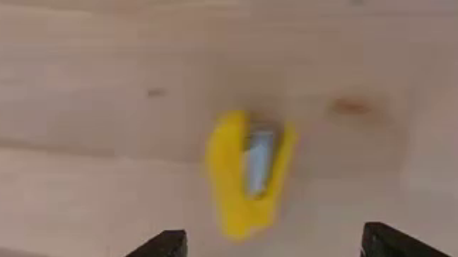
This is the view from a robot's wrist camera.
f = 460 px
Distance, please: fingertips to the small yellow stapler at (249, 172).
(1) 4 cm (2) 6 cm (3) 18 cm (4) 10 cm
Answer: (1)
